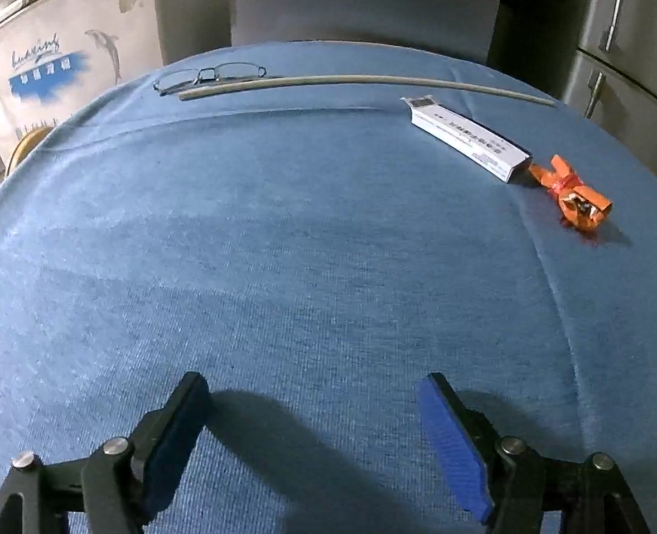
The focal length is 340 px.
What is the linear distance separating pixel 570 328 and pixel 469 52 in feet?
2.248

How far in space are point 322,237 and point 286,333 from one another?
0.194ft

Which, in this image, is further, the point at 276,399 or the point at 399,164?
the point at 399,164

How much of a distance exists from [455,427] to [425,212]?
14.0 centimetres

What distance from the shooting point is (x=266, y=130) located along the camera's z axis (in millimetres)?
255

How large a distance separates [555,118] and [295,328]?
500 millimetres

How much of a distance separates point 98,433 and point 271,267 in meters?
0.108

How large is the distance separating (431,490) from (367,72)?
17.29 inches

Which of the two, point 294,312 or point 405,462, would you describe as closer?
point 405,462

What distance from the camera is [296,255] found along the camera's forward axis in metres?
0.167

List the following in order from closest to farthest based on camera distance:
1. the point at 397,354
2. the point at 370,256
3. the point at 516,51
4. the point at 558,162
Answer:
1. the point at 397,354
2. the point at 370,256
3. the point at 558,162
4. the point at 516,51

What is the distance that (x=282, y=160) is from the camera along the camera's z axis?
0.738ft

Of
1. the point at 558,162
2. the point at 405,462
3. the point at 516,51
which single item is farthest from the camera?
the point at 516,51

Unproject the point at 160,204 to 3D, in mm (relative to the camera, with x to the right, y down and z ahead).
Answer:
(-102, -39, 190)

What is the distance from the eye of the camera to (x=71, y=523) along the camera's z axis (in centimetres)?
7.2

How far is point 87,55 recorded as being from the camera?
697 mm

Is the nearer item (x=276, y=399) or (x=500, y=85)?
(x=276, y=399)

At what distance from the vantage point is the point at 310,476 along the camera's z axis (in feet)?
0.330

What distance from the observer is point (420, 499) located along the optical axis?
96 mm

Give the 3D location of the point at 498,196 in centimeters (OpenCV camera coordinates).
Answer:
(12.1, -5.1, 22.0)

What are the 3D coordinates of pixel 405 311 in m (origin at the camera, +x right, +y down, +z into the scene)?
(0.034, 0.020, 0.149)

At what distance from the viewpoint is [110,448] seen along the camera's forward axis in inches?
2.43

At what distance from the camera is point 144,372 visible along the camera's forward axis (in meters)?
0.120
